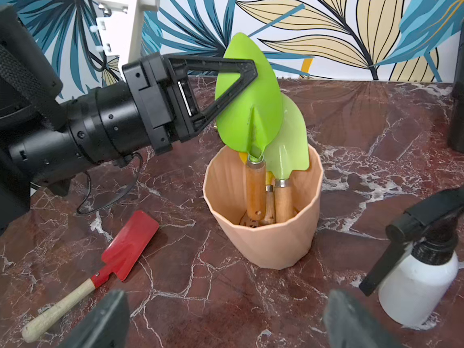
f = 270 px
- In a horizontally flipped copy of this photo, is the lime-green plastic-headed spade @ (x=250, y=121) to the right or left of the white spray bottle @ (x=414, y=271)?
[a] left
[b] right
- b
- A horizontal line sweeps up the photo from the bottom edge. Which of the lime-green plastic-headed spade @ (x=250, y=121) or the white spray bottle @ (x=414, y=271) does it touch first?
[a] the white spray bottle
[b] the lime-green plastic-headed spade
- a
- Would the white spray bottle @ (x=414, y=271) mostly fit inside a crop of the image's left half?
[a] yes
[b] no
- b
